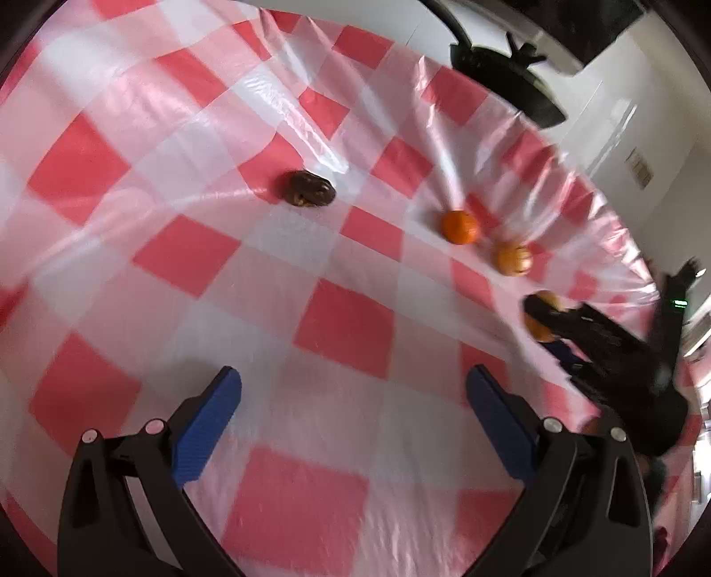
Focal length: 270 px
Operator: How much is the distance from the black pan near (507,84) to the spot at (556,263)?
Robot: 34.4cm.
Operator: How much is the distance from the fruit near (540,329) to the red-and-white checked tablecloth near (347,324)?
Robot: 16.6cm.
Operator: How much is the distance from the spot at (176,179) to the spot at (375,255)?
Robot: 16.1cm.
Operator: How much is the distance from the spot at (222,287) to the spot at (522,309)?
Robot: 22.1cm.
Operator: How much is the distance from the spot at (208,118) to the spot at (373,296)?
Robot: 16.8cm.
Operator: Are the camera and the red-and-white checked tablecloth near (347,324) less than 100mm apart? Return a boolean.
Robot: False
